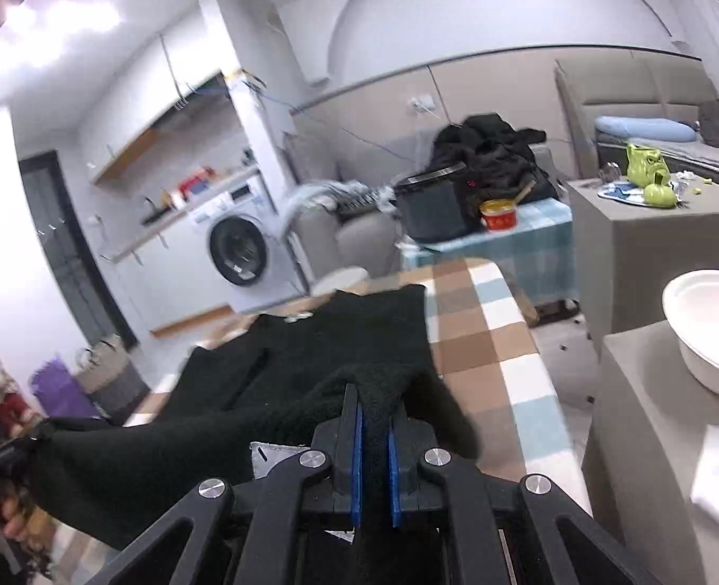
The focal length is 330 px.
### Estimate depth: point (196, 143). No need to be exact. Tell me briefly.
About 8 ft from the camera.

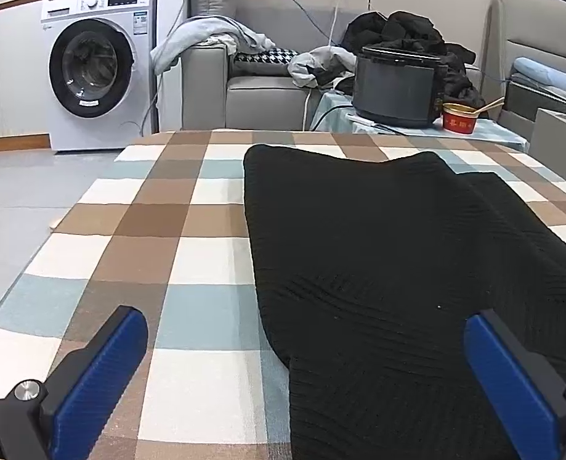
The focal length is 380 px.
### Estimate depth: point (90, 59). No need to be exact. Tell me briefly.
About 5 ft from the camera.

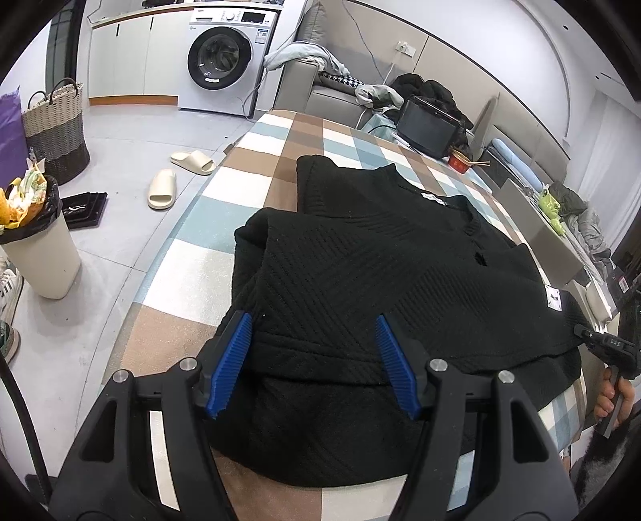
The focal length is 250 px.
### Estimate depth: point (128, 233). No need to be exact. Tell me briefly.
About 2 ft from the camera.

